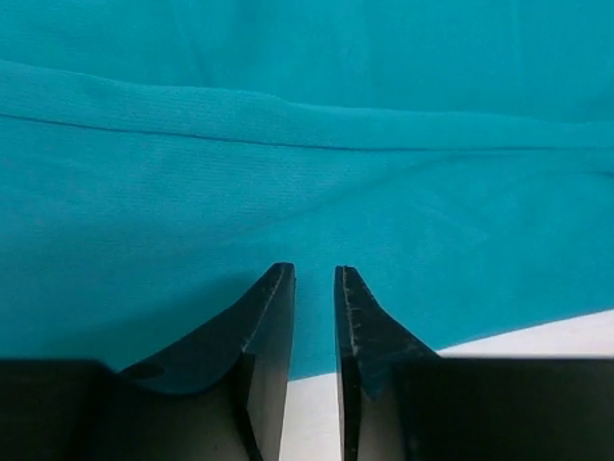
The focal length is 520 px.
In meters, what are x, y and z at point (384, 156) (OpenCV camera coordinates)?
(0.028, -0.026, 0.183)

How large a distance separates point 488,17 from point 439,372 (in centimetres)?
19.6

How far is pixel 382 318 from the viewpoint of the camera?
10.2 centimetres

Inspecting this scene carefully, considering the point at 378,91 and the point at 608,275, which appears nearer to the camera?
the point at 378,91

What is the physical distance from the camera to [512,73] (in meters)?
0.207

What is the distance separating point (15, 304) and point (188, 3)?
0.316 feet

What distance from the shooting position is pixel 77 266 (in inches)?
5.84

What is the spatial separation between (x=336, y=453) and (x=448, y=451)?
19.0 centimetres

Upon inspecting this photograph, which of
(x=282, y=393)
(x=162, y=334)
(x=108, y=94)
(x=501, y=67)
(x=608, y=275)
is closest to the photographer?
(x=282, y=393)

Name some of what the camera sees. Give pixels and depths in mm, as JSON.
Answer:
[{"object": "teal cloth", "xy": [342, 94], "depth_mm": 173}]

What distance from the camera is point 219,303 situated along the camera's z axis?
6.76 inches

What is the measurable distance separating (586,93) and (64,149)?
0.701 ft

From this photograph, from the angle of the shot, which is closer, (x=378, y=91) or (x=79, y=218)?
(x=79, y=218)

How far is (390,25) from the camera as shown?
178 millimetres

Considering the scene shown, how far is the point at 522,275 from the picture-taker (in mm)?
230

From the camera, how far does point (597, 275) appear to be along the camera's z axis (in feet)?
0.827

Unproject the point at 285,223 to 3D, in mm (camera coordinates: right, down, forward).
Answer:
(-7, -2, 172)

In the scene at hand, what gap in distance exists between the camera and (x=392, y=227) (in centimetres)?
19.2
